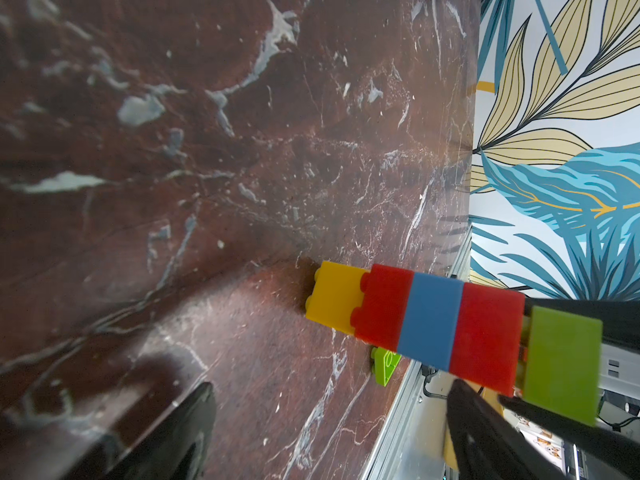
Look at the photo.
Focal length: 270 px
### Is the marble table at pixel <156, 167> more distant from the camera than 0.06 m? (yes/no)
yes

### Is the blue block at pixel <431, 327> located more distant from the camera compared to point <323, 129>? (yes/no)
no

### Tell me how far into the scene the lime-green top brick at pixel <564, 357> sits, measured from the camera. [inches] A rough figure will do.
Roughly 3 in from the viewpoint.

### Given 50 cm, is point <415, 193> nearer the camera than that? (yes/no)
yes

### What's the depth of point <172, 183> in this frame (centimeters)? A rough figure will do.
Around 9 cm.

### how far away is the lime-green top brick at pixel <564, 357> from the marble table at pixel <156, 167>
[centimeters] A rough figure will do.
roughly 15 cm

